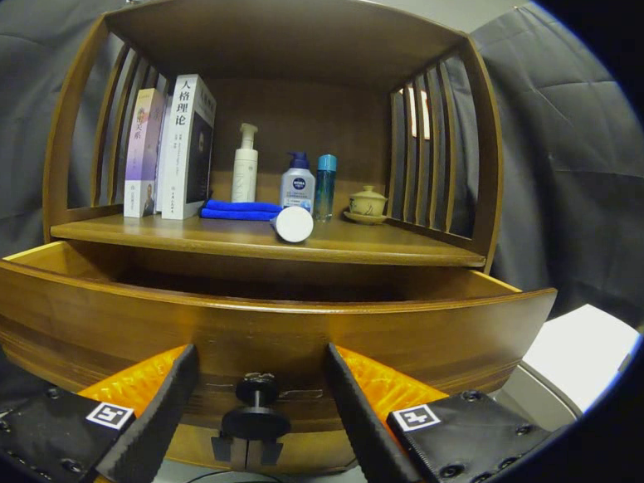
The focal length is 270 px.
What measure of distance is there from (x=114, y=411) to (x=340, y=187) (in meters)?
0.606

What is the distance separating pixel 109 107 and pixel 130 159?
0.114 m

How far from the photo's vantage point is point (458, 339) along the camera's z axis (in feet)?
0.540

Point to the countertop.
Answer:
[380,246]

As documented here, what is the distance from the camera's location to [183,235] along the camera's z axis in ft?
0.840

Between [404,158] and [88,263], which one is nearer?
[88,263]

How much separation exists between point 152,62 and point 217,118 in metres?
0.223

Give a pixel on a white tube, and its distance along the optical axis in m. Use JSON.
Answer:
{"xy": [293, 225], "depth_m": 0.265}

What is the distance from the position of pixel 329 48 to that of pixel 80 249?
1.798 ft

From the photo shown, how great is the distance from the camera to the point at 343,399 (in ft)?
0.345

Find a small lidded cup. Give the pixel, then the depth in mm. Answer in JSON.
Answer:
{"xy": [368, 203], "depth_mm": 519}

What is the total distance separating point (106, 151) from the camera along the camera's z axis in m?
0.312

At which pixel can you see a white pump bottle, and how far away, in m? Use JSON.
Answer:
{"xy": [245, 164], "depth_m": 0.459}

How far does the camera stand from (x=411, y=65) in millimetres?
407

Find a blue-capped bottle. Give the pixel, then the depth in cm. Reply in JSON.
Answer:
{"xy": [298, 182], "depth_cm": 47.6}

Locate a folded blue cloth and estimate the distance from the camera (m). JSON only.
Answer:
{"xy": [240, 207], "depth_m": 0.415}

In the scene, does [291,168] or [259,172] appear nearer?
[291,168]

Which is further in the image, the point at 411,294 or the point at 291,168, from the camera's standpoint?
the point at 291,168

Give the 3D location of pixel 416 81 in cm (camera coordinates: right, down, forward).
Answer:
(21.1, -36.3, 43.5)

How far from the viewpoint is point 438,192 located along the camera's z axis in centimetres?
43.5

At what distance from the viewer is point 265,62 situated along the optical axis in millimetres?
438

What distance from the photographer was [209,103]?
42.1 cm

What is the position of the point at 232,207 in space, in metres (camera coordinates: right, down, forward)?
(-0.140, -0.062, 0.411)
